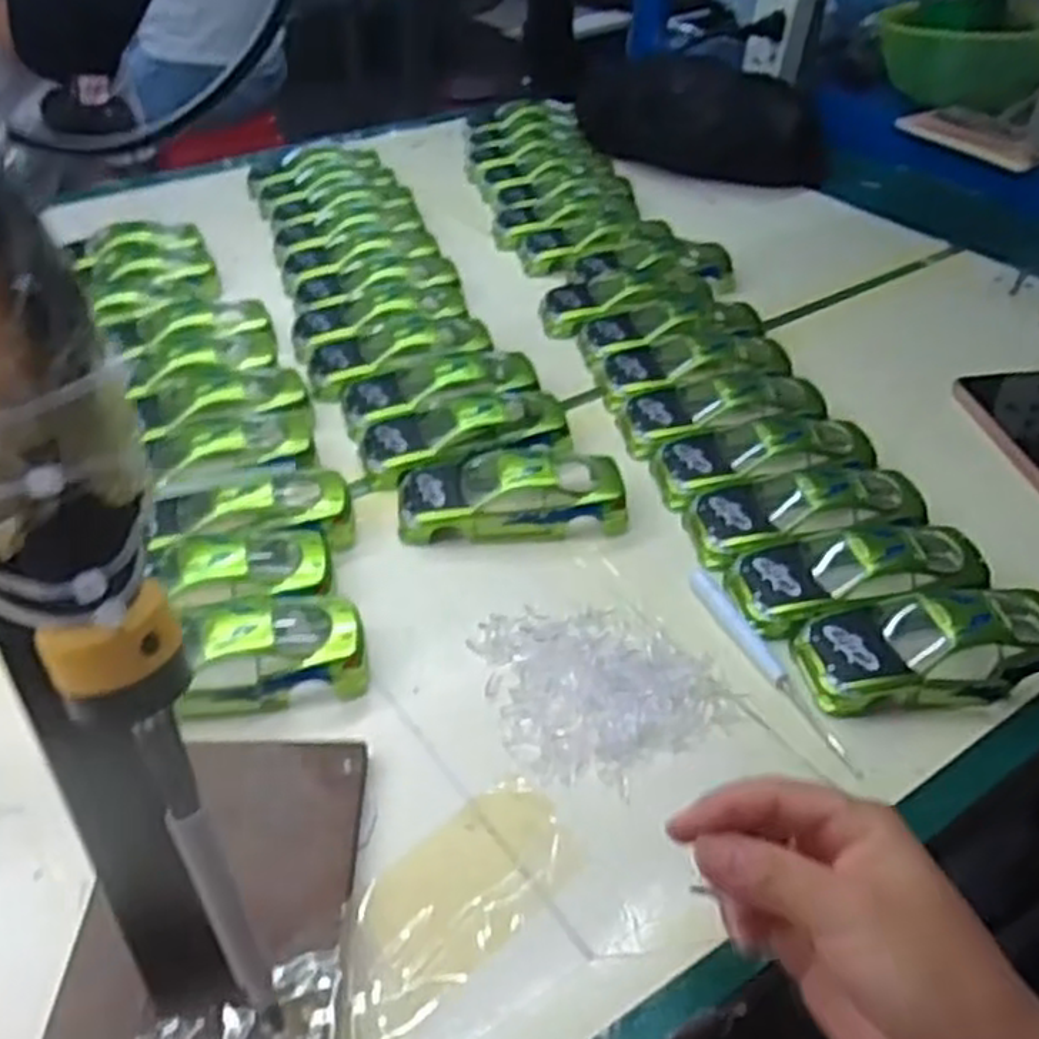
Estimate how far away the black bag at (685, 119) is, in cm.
92.4
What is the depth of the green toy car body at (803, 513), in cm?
54.2
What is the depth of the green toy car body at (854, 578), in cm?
50.5
